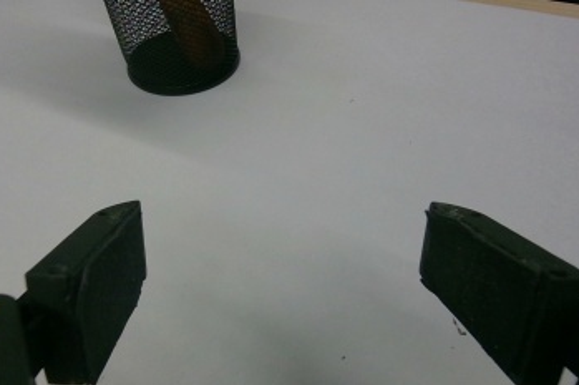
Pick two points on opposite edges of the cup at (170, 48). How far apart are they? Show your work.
Physical size: about 7.8 cm
Opposite edges: (120, 48), (238, 48)
Apparent size = 238 - 120 = 118 px
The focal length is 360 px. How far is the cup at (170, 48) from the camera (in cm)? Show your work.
Distance from the camera = focal length * physical size / apparent size = 360 * 7.8 / 118 = 23.8 cm
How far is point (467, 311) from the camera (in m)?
0.081
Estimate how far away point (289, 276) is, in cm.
15.8
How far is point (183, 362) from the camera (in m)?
0.138
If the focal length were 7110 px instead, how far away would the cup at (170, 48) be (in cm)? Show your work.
Distance from the camera = focal length * physical size / apparent size = 7110 * 7.8 / 118 = 470.0 cm
